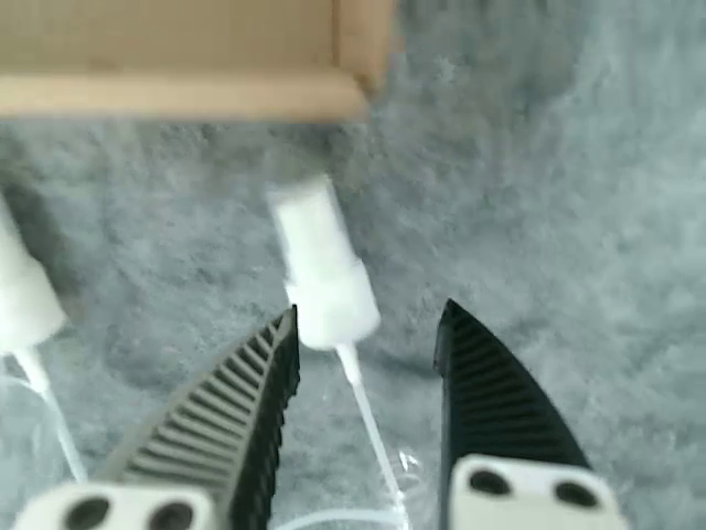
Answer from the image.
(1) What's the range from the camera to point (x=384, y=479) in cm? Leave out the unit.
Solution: 17.0
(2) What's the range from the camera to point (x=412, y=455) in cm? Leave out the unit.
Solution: 16.7
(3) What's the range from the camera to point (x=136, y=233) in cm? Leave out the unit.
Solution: 14.1
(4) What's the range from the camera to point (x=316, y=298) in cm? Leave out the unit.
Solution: 13.4
